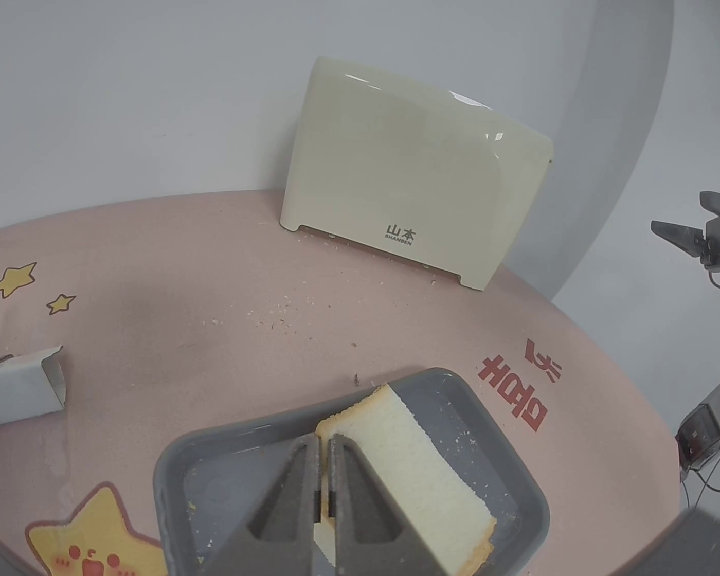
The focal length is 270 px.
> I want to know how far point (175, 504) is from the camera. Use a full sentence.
Measured from the camera, point (175, 504) is 0.093 m away.
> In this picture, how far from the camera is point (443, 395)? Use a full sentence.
The depth of point (443, 395) is 0.220 m.
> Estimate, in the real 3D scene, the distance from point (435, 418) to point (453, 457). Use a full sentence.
Going straight from point (435, 418) to point (453, 457) covers 0.034 m.
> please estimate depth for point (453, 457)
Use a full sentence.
The depth of point (453, 457) is 0.175 m.
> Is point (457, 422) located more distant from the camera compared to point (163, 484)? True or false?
True.
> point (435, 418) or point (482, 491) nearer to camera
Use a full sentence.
Looking at point (435, 418) and point (482, 491), what sits nearer the lens is point (482, 491).
